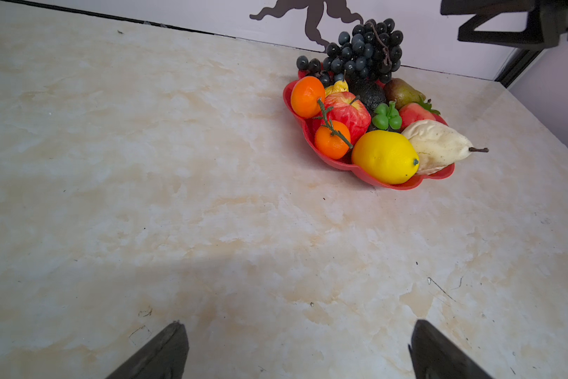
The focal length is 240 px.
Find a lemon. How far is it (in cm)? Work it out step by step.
Pixel: (384, 157)
Endpoints: (361, 137), (413, 174)
Size in the image = sqrt((413 - 361)**2 + (174 - 137)**2) = 64 px
True size ~ 7.1 cm
Depth = focal length * true size / size in the image = 240 * 7.1 / 64 = 26.6 cm
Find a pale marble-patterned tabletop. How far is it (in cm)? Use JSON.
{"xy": [174, 183], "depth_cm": 26.0}
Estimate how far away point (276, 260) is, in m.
0.240
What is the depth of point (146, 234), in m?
0.225
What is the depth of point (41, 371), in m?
0.161
